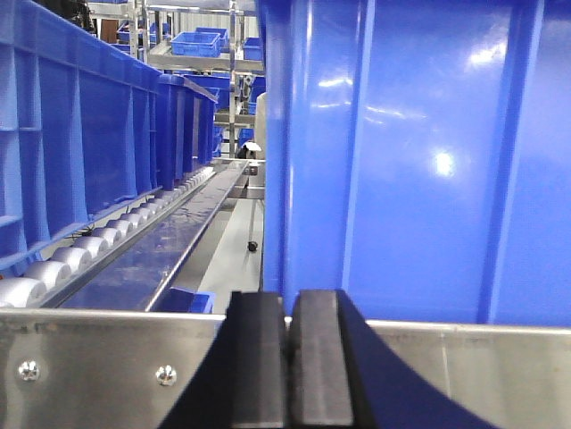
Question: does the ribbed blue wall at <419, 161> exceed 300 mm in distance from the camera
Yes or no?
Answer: No.

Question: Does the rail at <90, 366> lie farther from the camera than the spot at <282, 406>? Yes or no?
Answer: Yes.

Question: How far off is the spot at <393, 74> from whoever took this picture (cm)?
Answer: Somewhere near 20.5 cm.

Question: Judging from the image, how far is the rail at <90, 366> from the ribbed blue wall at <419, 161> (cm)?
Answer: Approximately 17.8 cm.

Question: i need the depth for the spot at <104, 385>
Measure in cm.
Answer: Maybe 19.9 cm.

